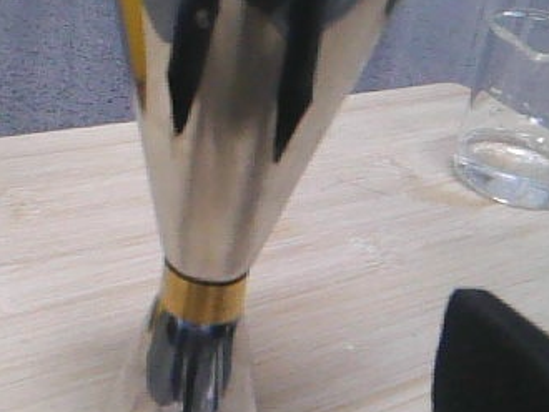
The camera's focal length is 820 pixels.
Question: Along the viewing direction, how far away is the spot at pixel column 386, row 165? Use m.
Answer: 0.323 metres from the camera.

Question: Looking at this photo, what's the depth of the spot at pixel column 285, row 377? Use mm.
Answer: That's 206 millimetres.

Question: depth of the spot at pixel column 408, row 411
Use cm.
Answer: 20.4 centimetres, roughly.

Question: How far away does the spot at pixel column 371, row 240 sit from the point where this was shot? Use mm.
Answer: Approximately 271 millimetres.

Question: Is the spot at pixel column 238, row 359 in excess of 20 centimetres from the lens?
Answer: no

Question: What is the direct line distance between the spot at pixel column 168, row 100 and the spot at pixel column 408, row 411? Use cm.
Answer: 12.2 centimetres

